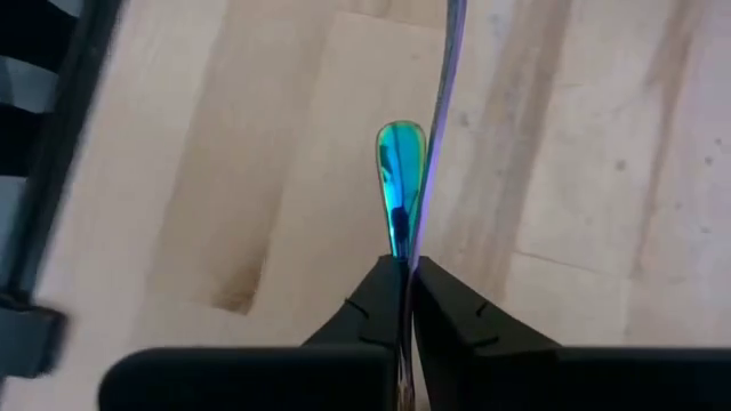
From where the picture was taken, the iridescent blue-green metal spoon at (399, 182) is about 11.5 cm away.
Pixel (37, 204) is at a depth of 15.3 cm.
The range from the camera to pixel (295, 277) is 14.5 cm.
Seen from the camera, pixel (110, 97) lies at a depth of 15.4 cm.
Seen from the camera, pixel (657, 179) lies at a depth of 14.1 cm.
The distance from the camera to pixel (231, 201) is 14.9 cm.
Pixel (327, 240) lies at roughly 14.6 cm from the camera.
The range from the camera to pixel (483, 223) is 14.3 cm.
